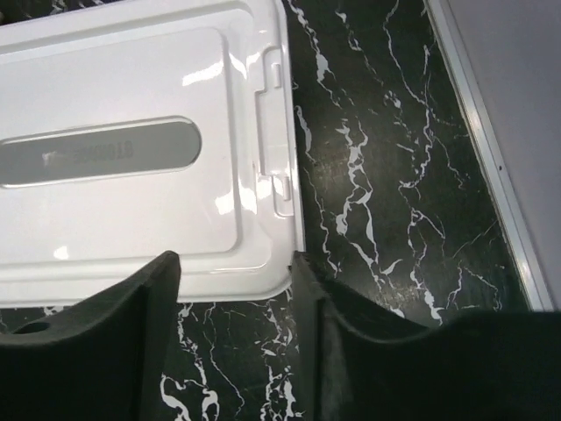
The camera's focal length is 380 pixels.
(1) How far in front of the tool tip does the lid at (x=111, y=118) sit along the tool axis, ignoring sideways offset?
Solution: 14.0 centimeters
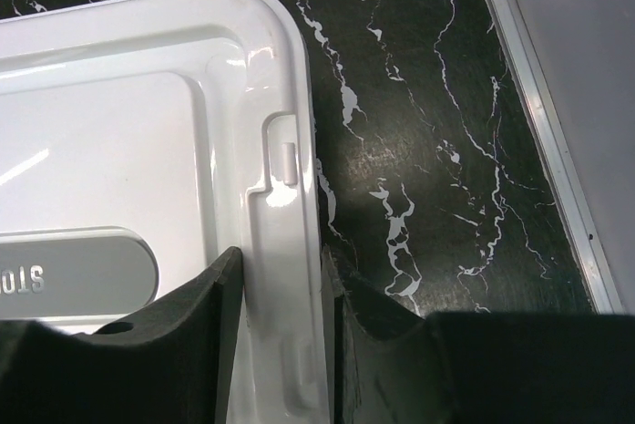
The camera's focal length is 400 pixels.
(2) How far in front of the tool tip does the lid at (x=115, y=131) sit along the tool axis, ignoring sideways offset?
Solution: 4.0 centimeters
